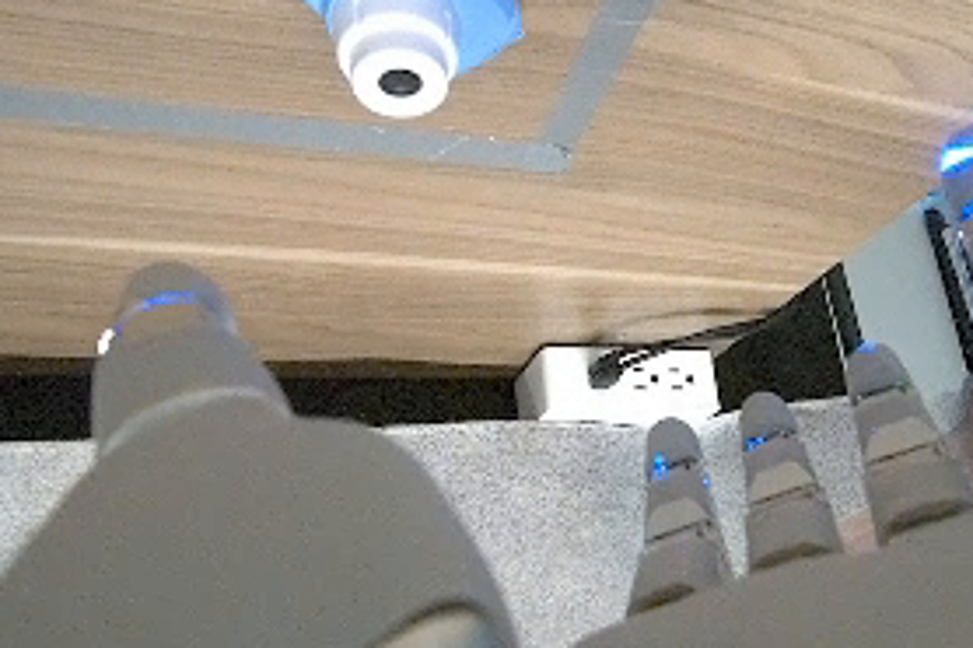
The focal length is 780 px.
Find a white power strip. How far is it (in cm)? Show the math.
Position in the image: (666, 390)
Edge pixels: (519, 387), (715, 387)
Size in pixels = 715 − 519 = 196 px
True size ≈ 14.8 cm
Distance = focal length × true size ÷ size in pixels = 780 × 14.8 ÷ 196 = 58.9 cm
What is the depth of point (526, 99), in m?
0.315
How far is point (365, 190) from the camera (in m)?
0.358
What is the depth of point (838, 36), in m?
0.303
